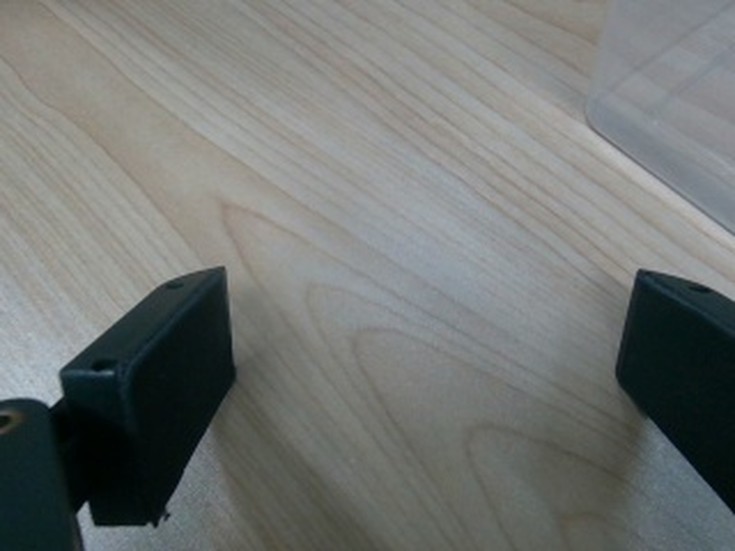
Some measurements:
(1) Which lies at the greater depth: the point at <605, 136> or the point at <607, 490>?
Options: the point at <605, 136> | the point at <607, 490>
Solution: the point at <605, 136>
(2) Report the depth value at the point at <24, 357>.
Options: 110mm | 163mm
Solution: 110mm
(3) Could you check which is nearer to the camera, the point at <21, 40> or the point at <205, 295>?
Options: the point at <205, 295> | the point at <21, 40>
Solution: the point at <205, 295>
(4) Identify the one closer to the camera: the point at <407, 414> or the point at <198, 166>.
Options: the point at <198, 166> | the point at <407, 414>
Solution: the point at <407, 414>
